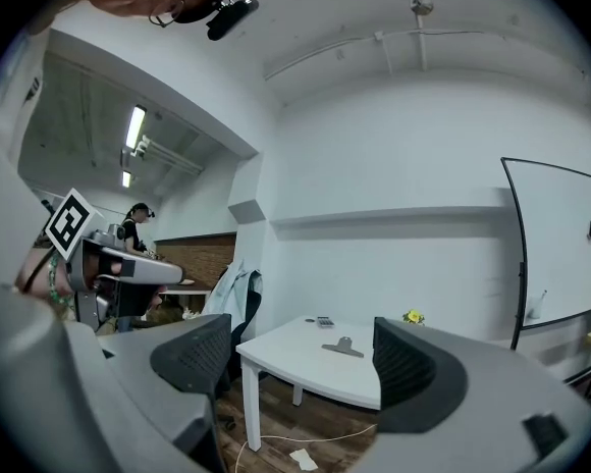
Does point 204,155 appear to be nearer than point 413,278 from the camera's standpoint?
No

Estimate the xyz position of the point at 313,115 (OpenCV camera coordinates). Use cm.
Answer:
(17.4, -126.7, 137.4)

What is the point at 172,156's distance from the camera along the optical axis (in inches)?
93.25

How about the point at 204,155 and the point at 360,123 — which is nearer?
the point at 360,123

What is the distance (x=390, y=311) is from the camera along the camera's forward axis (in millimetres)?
818

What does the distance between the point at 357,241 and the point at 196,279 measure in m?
2.283

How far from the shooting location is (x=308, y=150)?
1.281 metres

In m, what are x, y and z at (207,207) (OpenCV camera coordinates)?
(-1.327, -0.443, 2.138)

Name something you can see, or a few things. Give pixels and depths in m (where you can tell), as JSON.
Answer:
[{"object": "clip", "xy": [342, 346], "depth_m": 0.535}, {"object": "table", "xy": [312, 367], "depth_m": 0.417}, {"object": "whiteboard", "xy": [556, 250]}]

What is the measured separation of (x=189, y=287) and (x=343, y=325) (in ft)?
5.190

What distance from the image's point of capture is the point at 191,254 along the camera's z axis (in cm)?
241.6

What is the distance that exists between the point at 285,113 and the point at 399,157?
151.9 cm

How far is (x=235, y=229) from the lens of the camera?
5.301 ft

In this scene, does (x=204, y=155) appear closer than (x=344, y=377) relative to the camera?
No

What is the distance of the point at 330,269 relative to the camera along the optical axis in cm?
110.2

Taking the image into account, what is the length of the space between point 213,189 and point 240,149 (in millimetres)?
1098

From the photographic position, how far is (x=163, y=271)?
144 mm

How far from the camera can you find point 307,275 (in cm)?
119.0
